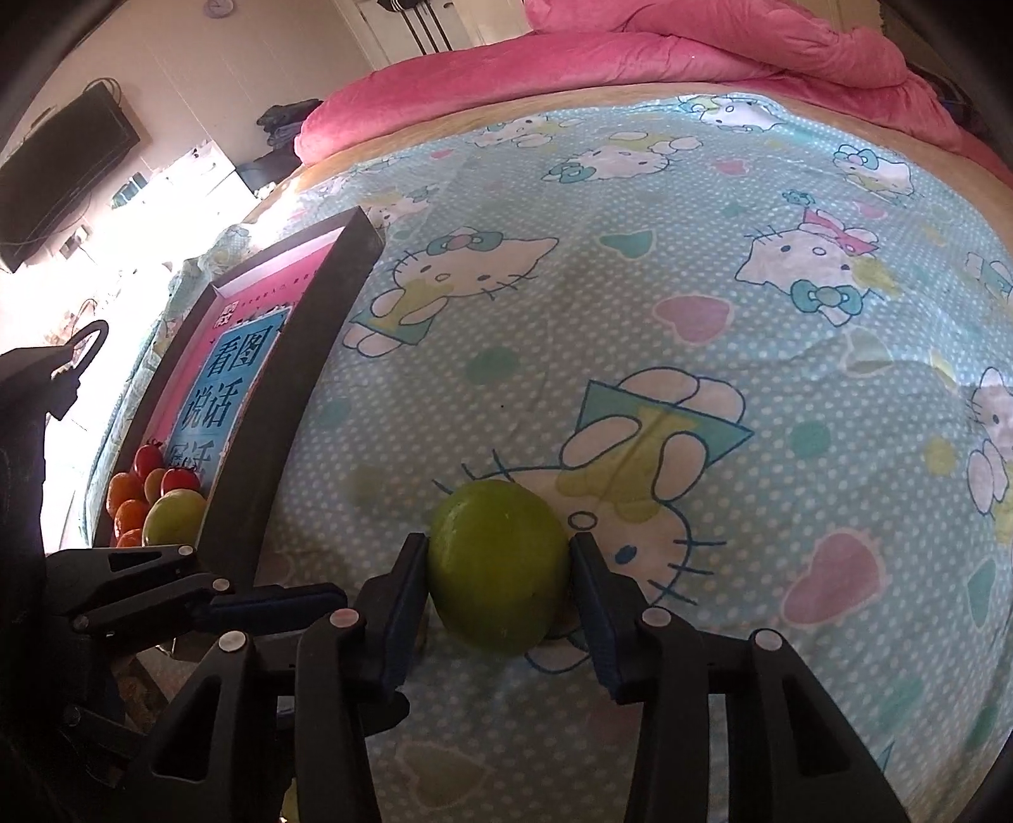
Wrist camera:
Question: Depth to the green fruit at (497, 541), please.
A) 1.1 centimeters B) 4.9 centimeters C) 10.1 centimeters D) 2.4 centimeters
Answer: C) 10.1 centimeters

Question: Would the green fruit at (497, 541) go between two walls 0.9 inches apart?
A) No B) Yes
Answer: A) No

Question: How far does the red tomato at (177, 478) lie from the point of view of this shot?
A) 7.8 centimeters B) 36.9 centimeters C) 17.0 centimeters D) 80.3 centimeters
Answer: C) 17.0 centimeters

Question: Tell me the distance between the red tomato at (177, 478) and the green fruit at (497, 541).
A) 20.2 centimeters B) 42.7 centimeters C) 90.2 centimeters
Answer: A) 20.2 centimeters

